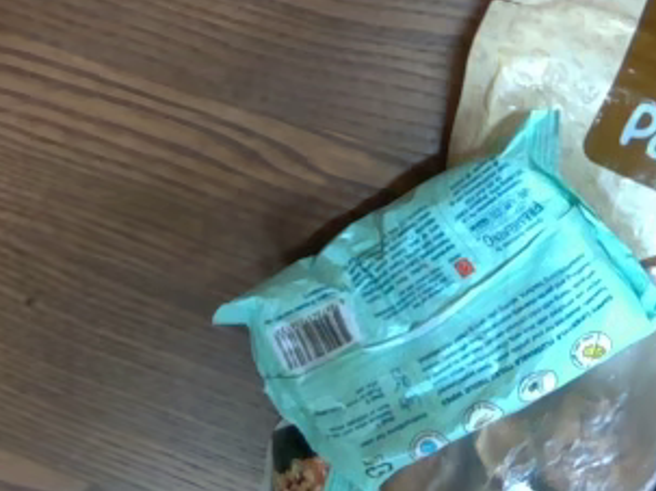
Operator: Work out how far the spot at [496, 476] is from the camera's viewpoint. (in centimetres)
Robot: Depth: 22.8 cm.
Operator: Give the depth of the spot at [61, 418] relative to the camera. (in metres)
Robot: Its depth is about 0.282 m.
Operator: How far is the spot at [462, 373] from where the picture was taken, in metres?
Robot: Depth: 0.218 m.
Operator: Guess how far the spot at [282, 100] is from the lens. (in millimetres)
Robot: I'd say 254 mm.
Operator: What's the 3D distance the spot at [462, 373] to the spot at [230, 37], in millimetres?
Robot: The distance is about 142 mm.
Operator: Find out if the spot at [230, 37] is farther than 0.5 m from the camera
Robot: no
